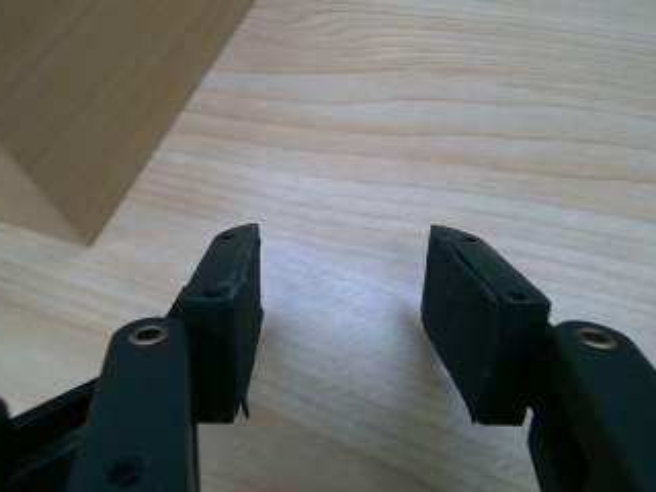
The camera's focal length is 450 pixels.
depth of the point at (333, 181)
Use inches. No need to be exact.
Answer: 5 in
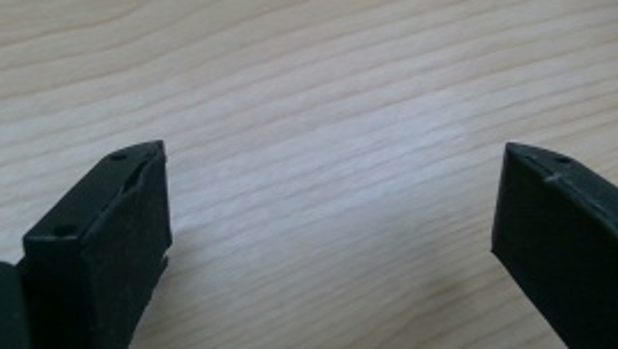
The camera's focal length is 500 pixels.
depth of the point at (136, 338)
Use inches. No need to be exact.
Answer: 4 in
